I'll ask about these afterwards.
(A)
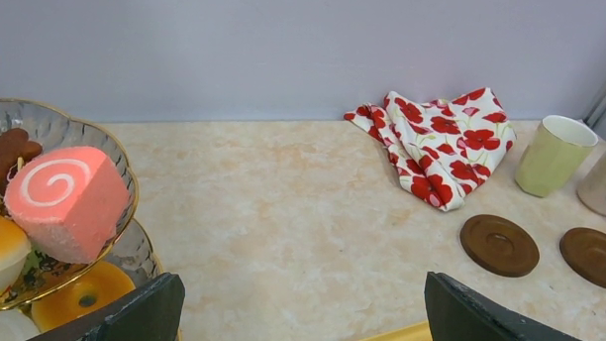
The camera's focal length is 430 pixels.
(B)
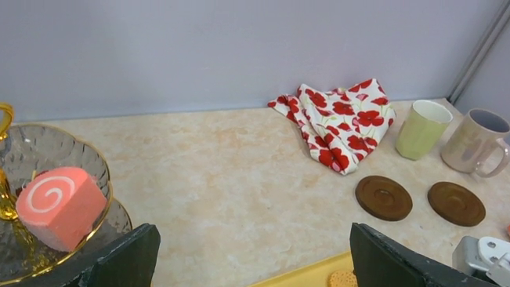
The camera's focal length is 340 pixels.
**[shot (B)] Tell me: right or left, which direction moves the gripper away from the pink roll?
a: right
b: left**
a

